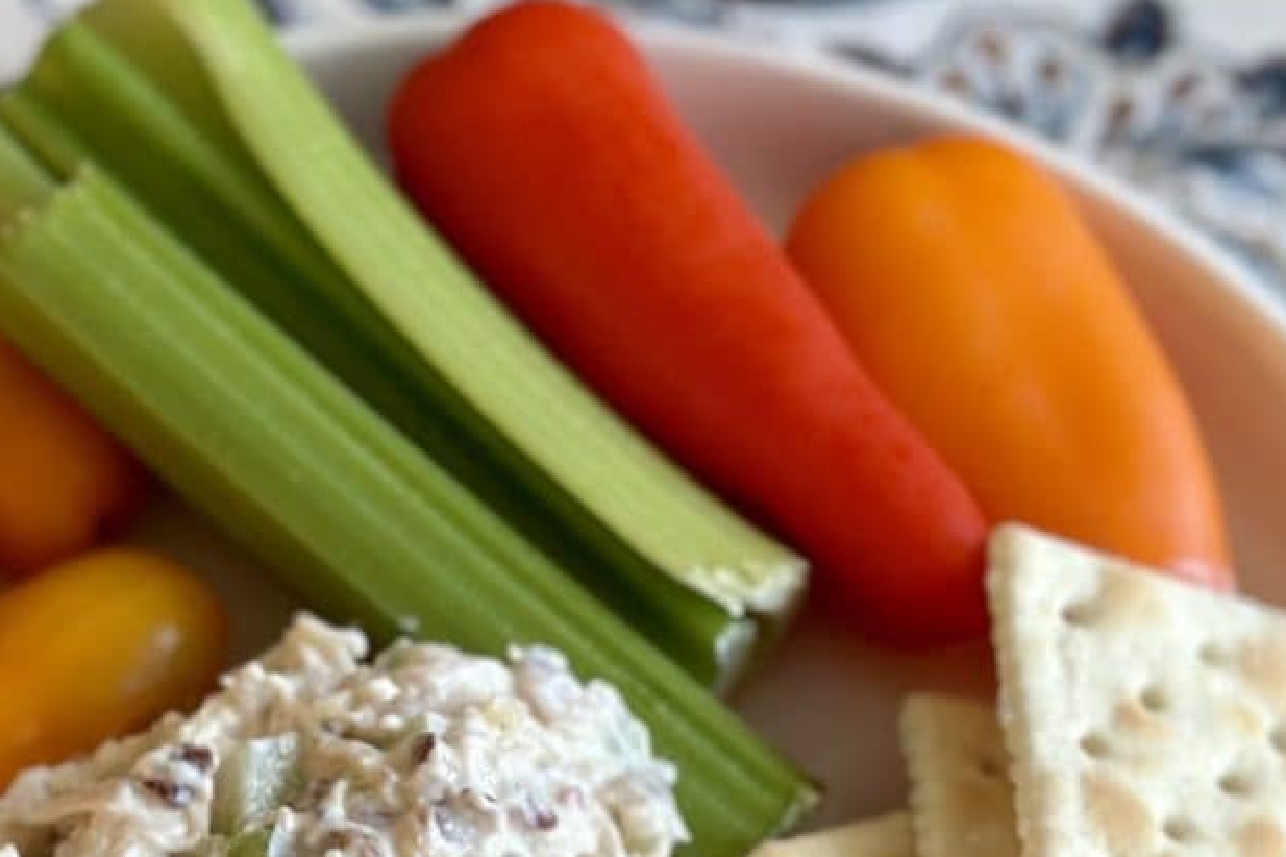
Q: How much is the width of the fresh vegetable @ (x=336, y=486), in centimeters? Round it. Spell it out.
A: two centimetres
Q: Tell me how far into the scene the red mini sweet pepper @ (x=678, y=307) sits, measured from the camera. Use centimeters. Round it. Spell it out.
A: thirty-six centimetres
